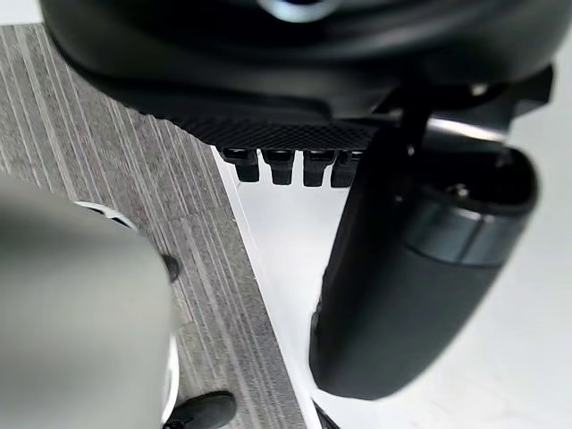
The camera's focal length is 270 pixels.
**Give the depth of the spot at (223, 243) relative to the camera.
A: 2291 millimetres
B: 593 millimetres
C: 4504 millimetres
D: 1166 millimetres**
B: 593 millimetres

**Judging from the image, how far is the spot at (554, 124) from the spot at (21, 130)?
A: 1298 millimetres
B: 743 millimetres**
B: 743 millimetres

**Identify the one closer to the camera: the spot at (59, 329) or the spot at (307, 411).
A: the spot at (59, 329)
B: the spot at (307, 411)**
A: the spot at (59, 329)

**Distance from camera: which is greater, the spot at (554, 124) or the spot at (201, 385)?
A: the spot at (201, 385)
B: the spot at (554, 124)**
A: the spot at (201, 385)

